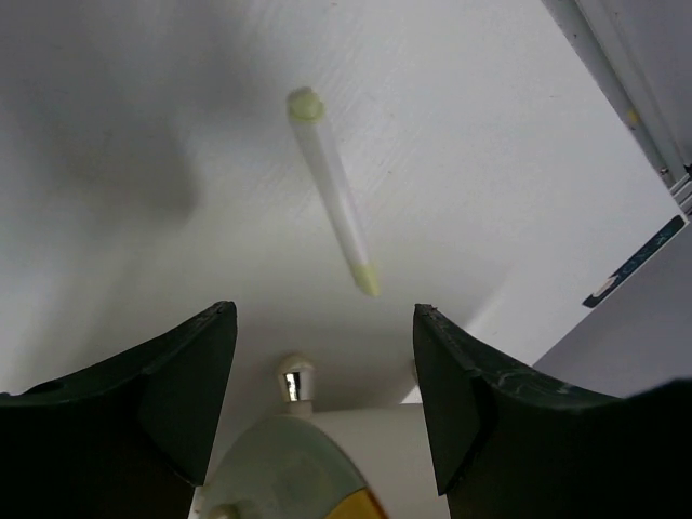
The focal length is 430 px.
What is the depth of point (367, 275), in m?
0.23
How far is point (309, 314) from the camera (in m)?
0.25
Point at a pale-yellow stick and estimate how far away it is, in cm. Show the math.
Location: (329, 189)
Edge pixels: (321, 198), (350, 188)
Size in pixels = √((350 - 321)² + (198 - 188)²) = 31 px
Real size ≈ 1.4 cm
Depth = focal length × real size / size in pixels = 430 × 1.4 / 31 = 19.4 cm
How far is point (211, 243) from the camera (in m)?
0.19
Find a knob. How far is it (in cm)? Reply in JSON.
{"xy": [290, 381], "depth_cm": 25.5}
